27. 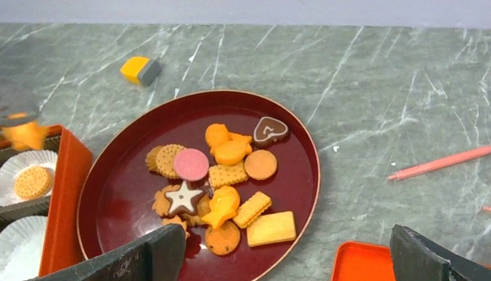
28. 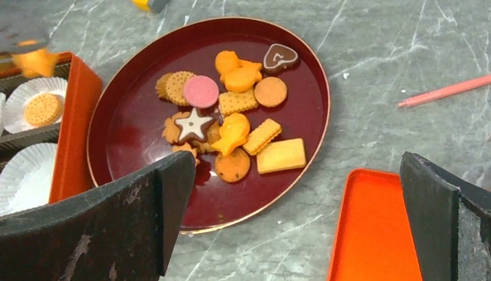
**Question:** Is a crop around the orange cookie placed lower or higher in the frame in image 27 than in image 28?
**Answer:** Lower.

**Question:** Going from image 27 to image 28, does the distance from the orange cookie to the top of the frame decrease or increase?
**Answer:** Decrease.

